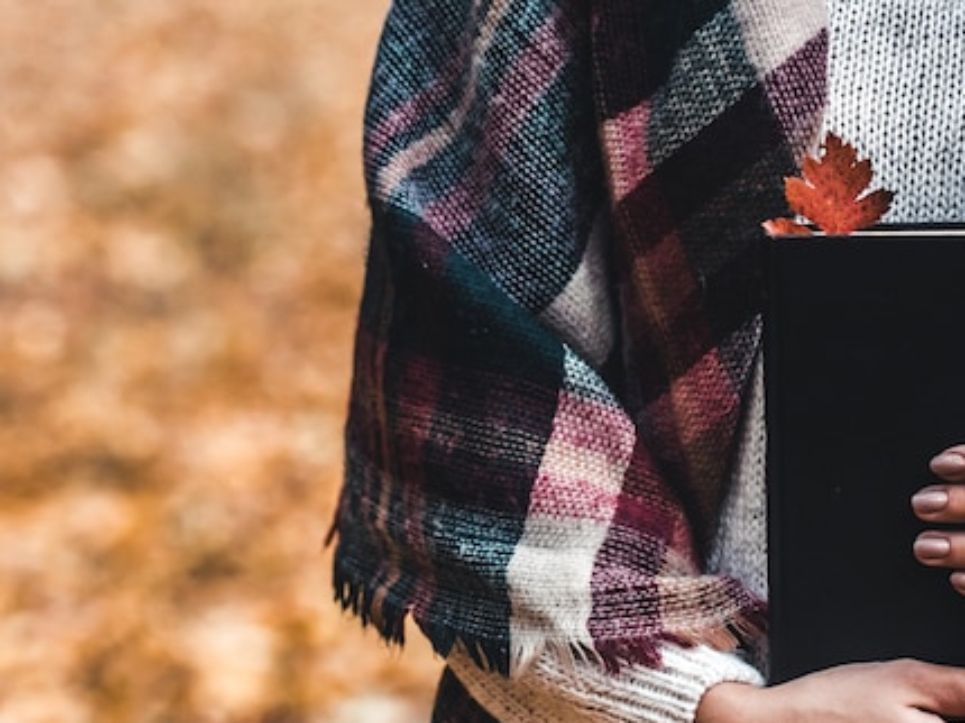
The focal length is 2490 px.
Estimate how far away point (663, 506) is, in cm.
115.6
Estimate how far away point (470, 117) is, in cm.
118.2
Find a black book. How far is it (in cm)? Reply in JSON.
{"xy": [887, 418], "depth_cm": 106.1}
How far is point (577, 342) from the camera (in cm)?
117.2
